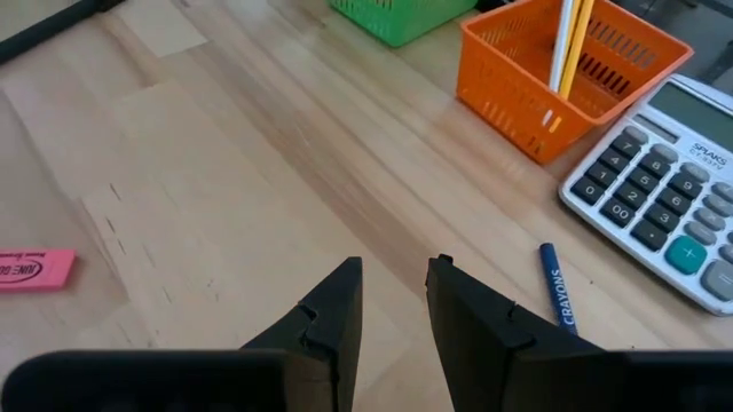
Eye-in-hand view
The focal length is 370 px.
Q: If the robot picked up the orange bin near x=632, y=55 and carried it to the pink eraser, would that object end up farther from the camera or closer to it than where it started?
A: closer
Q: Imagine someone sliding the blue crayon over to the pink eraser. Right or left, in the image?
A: left
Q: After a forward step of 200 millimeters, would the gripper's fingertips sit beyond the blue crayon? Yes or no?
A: yes
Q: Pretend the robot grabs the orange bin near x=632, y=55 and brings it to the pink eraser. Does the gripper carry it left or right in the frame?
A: left
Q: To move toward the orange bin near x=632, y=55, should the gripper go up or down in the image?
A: up
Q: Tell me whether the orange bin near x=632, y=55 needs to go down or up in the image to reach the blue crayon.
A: down
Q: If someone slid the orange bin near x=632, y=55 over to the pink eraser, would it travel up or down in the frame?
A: down
